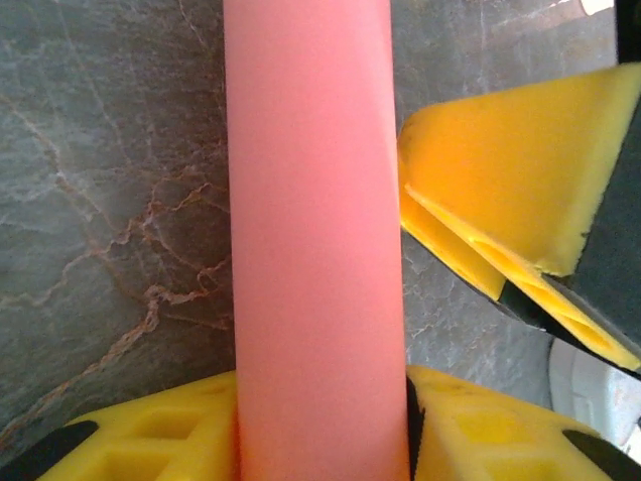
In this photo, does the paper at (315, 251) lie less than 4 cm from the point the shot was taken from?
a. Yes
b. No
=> b. No
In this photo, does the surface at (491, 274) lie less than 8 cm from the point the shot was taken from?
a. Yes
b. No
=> b. No
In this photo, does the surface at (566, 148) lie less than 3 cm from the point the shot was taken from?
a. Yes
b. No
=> b. No
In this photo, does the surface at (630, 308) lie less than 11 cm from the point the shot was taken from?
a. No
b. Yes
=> b. Yes
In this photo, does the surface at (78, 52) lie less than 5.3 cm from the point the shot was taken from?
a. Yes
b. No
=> b. No
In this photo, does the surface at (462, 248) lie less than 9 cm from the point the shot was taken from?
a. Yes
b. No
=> b. No
